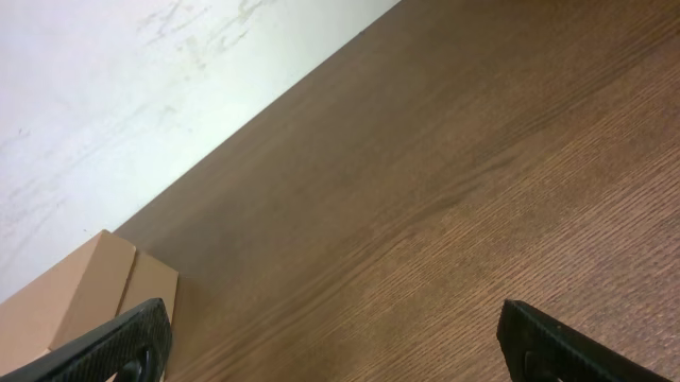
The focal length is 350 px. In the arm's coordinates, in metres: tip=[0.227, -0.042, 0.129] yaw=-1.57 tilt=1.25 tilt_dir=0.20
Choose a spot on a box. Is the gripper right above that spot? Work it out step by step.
Box: at (107, 277)
Where the gripper would land: below the image
Error right in the image ~ -0.292 m
Error up in the image ~ 0.125 m
Image right, in the arm's axes = (cos(yaw), sin(yaw)) = (cos(-1.57), sin(-1.57)) = (0.001, -1.000)
Image up, in the arm's axes = (-sin(yaw), cos(yaw)) = (1.000, 0.001)
Move = error right * image right + error up * image up = -0.292 * (0.001, -1.000) + 0.125 * (1.000, 0.001) = (0.125, 0.292) m
Goal = tip + move = (0.227, -0.042) + (0.125, 0.292) = (0.352, 0.250) m
Length of the move = sqrt(0.125**2 + 0.292**2) = 0.318 m
Lined up (within 0.02 m)? 0.318 >= 0.02, so no
